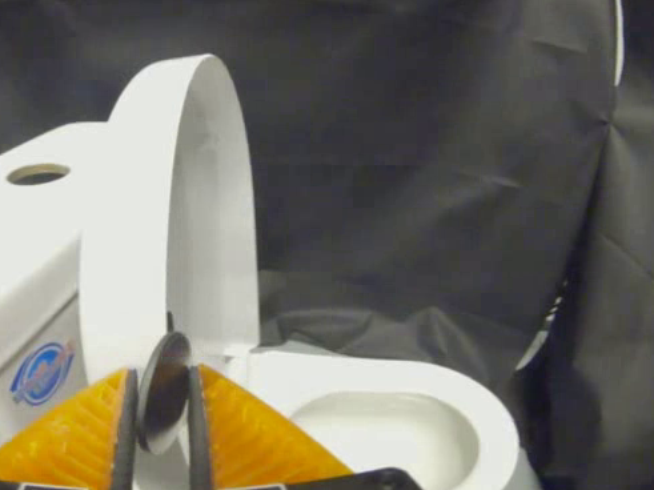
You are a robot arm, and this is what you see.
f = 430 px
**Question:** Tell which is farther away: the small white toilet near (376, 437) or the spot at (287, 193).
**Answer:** The spot at (287, 193)

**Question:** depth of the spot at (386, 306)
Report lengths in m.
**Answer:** Around 1.220 meters

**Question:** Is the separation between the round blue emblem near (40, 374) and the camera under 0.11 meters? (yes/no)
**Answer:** No

